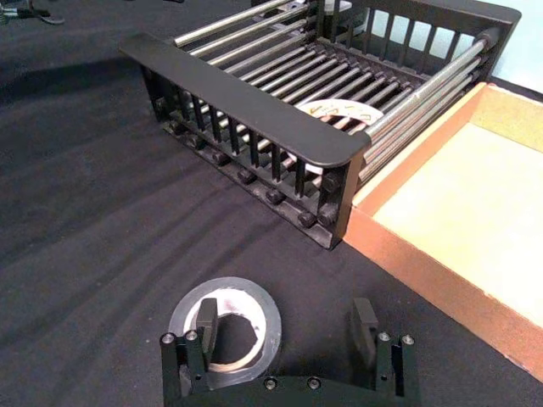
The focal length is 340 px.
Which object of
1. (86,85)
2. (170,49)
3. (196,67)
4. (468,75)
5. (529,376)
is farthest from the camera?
(86,85)

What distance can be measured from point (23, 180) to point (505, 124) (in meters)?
0.427

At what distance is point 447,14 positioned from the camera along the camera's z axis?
0.293 metres

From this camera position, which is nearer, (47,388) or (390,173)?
(47,388)

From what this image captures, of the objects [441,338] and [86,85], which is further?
[86,85]

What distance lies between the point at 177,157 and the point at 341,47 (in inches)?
9.43

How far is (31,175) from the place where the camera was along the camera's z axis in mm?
290

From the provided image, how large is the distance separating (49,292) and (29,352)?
0.125 feet

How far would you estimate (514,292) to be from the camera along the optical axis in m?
0.204

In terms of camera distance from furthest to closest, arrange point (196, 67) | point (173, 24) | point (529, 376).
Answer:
point (173, 24), point (196, 67), point (529, 376)

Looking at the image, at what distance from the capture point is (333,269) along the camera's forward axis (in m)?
0.220

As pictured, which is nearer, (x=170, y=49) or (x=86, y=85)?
(x=170, y=49)

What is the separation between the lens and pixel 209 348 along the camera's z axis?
0.517 feet

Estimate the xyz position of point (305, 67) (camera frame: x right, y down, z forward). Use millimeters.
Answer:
(37, -160, 376)

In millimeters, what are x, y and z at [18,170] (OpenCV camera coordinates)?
(-228, -34, 295)

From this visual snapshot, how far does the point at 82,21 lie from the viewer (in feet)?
1.737

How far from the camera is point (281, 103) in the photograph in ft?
0.639

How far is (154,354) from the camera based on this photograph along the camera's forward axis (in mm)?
187

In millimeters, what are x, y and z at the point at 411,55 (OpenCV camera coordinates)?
(173, -193, 417)

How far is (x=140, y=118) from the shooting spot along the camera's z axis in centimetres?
34.2

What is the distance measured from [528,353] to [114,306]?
232 mm

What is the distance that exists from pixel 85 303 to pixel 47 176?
0.142 meters

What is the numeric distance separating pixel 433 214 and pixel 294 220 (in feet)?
0.336
